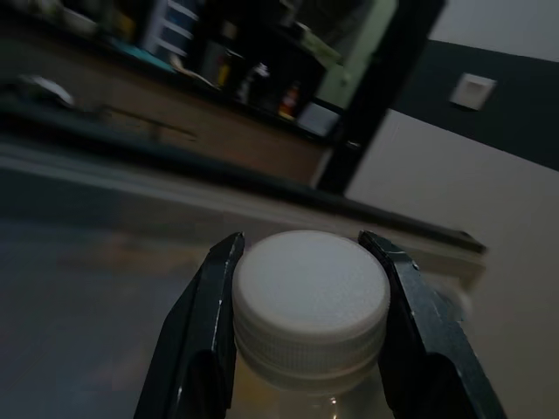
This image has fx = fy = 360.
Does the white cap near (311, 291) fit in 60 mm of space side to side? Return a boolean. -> True
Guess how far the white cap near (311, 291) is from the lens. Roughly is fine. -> Roughly 8 cm.
